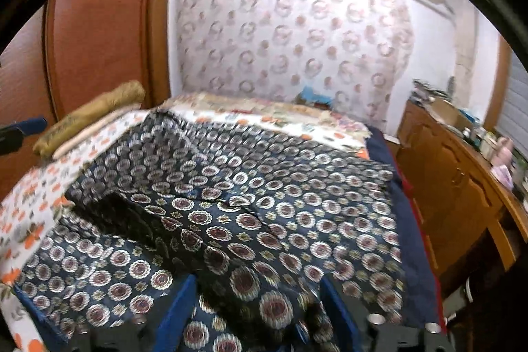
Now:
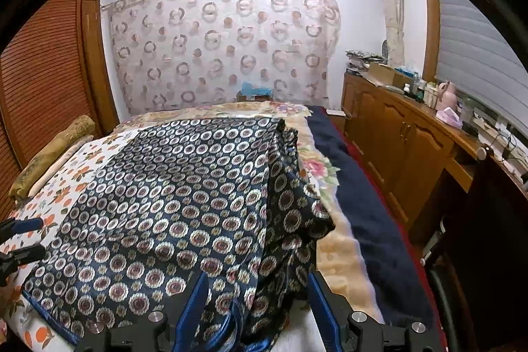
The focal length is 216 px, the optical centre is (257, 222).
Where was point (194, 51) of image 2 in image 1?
[262, 42]
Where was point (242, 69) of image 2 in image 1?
[307, 72]
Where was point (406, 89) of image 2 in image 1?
[466, 133]
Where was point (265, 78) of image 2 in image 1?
[328, 86]
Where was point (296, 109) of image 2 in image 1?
[356, 127]
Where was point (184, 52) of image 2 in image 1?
[250, 41]
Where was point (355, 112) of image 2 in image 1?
[410, 143]
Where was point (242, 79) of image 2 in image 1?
[305, 82]
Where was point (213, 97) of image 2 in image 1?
[272, 93]
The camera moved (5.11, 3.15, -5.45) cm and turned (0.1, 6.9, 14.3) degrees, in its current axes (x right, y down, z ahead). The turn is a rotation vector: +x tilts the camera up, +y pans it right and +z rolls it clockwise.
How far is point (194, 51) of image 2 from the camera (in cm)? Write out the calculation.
Match in image 1: (262, 42)
Lens distortion: too large to triangulate
Estimated depth ≈ 143.4 cm
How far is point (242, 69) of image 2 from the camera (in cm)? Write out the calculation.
Match in image 1: (307, 72)
Lens distortion: too large to triangulate
Estimated depth ≈ 160.4 cm
